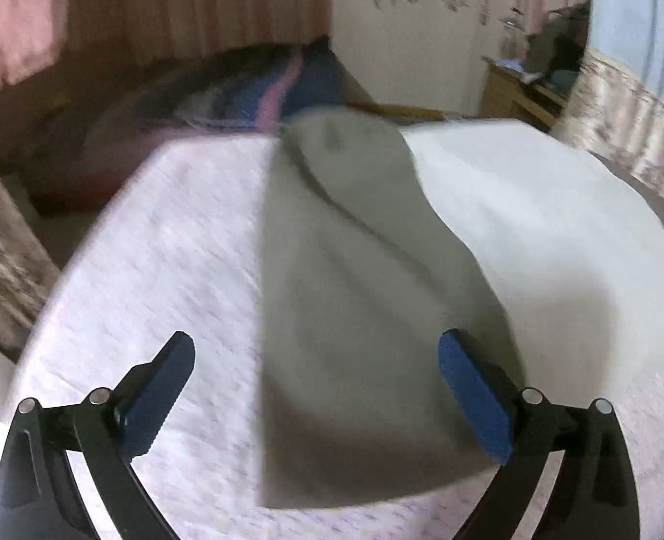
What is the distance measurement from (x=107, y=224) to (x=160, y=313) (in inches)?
6.86

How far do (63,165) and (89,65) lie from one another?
155.0cm

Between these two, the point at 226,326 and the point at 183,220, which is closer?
the point at 226,326

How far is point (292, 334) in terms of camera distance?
193mm

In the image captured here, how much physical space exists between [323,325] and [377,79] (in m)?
2.53

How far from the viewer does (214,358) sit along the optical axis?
0.19 metres

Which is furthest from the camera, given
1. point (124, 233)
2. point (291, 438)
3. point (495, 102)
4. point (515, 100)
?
point (495, 102)

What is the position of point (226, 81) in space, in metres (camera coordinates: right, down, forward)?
(-0.546, -0.985, 1.276)

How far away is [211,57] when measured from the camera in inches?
76.54

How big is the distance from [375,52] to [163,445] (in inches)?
102.69

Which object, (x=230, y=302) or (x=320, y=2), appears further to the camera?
(x=320, y=2)

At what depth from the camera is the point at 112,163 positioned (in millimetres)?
1116

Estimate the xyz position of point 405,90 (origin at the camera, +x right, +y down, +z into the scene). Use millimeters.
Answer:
(654, -1512, 2178)

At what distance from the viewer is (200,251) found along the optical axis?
25.1cm

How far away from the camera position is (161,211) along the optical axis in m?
0.29

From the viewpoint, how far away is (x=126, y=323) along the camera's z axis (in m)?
0.20

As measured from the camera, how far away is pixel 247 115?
3.425 ft
